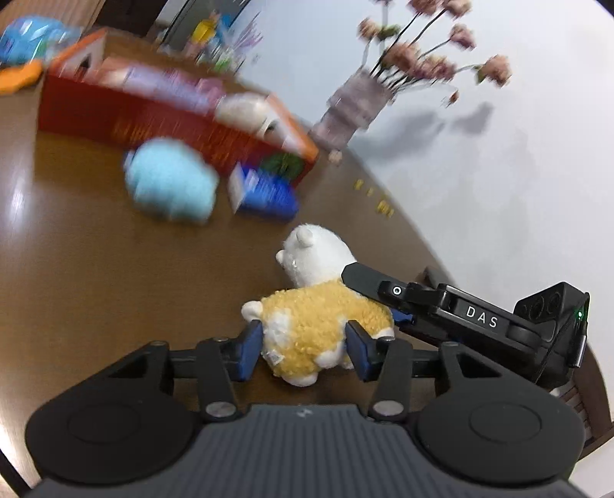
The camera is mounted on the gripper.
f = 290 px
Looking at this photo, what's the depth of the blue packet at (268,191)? Close to 30.5 cm.
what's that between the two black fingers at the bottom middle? it's a yellow and white plush toy.
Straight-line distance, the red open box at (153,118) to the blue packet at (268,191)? 14.6 cm
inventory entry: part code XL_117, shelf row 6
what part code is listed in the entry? XL_117
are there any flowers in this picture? yes, there are some pinkish flowers near the top right.
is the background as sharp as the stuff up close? no, the background looks softer and blurrier than the gripper in front.
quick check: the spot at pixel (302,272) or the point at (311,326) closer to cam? Closer: the point at (311,326)
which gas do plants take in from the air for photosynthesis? carbon dioxide
